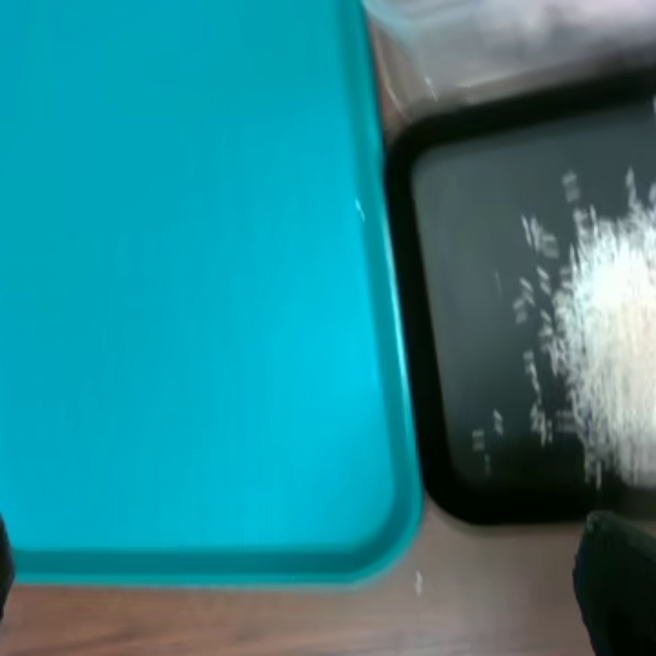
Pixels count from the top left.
Is the teal tray at 172,389 less than 5 inches away from the gripper tips or not? no
If the end effector wanted to touch the black tray at 480,163, how should it shift along each of its own axes? 3.6 inches to the right, 0.9 inches up, 8.8 inches forward
